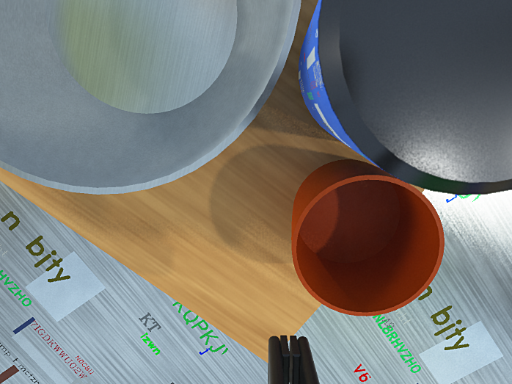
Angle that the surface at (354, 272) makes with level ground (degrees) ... 87
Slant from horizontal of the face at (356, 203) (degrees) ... 0
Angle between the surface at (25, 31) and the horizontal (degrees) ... 56
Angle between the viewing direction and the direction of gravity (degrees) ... 14
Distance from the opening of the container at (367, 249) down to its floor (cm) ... 4.7
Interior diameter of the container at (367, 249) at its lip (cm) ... 5.7
